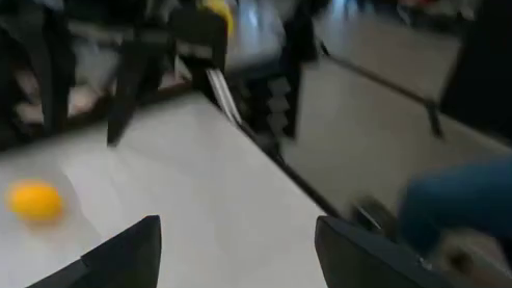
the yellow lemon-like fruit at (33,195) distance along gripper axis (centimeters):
30
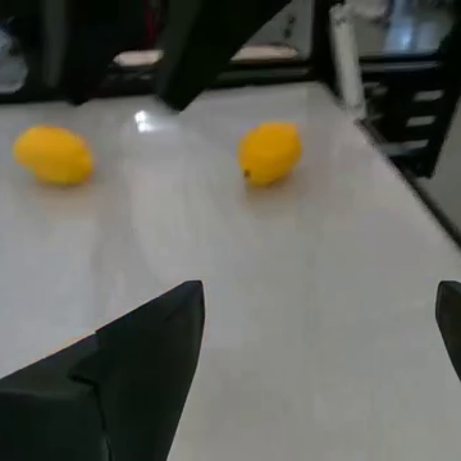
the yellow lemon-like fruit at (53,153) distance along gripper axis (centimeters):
27
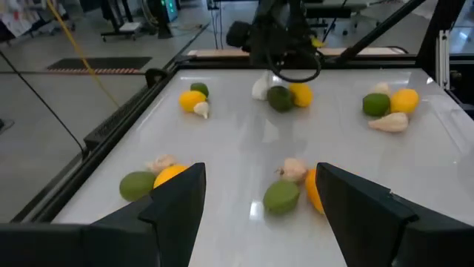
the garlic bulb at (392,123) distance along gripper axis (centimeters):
34
